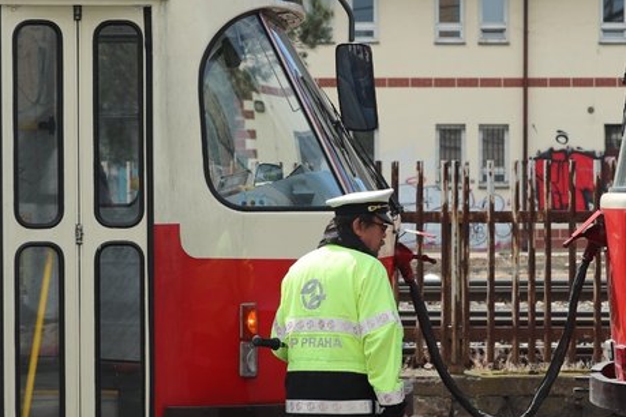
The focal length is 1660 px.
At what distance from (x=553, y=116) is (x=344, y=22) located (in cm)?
528

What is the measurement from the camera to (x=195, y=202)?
745cm

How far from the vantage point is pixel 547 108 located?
126 feet

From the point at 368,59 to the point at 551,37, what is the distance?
3119cm

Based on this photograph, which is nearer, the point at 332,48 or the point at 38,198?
the point at 38,198

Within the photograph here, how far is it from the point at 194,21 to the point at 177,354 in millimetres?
1500

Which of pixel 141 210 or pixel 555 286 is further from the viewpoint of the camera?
pixel 555 286

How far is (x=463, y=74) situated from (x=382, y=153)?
8.55ft

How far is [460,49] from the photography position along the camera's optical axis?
38.4m

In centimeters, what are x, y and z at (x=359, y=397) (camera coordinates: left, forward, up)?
(-19, 689, -79)

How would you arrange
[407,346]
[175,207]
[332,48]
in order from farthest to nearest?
[332,48]
[407,346]
[175,207]

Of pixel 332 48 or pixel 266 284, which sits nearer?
pixel 266 284

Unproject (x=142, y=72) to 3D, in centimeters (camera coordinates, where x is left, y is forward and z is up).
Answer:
(76, 751, 61)

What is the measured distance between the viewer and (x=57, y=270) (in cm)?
744

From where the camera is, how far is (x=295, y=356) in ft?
22.8

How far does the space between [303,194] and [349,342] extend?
104cm

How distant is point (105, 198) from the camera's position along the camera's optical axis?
294 inches

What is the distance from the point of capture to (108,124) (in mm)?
7503

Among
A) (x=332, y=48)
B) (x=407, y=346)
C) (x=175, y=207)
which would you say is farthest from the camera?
(x=332, y=48)

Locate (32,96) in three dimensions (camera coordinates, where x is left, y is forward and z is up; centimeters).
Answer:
(125, 748, 50)

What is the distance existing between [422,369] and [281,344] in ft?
25.8

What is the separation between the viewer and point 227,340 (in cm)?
745

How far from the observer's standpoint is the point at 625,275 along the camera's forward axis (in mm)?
7605
